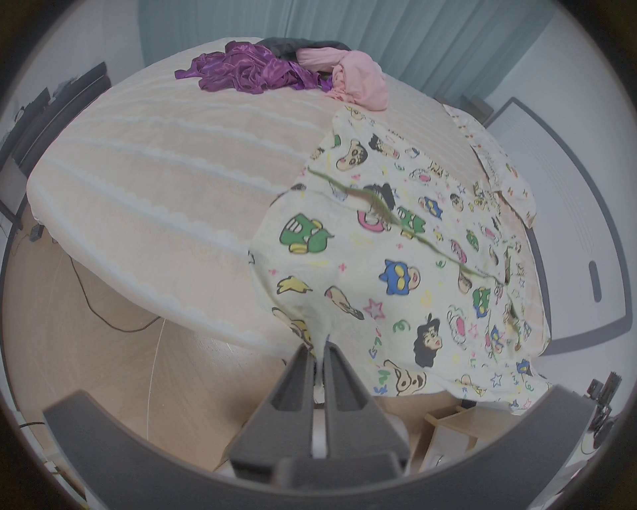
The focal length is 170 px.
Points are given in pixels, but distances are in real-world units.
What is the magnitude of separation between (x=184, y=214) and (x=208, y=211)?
2.7cm

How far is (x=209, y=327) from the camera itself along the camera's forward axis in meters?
0.136

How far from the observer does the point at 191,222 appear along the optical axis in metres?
0.147

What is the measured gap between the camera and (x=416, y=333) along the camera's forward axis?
15.6 centimetres

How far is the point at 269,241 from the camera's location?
146 mm

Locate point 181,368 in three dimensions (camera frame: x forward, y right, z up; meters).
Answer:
(0.397, -0.436, -0.363)

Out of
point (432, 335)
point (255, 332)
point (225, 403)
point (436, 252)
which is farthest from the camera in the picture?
point (225, 403)

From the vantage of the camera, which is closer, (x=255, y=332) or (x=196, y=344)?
(x=255, y=332)

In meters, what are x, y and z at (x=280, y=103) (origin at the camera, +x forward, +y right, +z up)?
(0.254, -0.070, 0.284)

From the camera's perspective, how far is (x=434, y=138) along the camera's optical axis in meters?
0.391

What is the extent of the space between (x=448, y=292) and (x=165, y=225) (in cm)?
33.0

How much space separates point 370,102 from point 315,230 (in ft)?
1.294

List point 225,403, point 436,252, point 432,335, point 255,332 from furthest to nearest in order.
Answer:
point 225,403, point 436,252, point 432,335, point 255,332

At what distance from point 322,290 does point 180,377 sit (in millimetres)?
622

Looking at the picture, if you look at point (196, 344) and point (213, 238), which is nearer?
point (213, 238)

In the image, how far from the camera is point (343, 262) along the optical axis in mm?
157

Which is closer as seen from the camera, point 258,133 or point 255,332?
point 255,332

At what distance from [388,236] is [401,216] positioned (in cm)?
5.8

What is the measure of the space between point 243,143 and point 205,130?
0.245ft

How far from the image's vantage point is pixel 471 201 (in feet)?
0.983

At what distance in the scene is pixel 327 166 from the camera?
21.5 cm

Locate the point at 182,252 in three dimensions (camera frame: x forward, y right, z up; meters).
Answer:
(0.137, -0.127, 0.003)

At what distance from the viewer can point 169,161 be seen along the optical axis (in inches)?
6.37
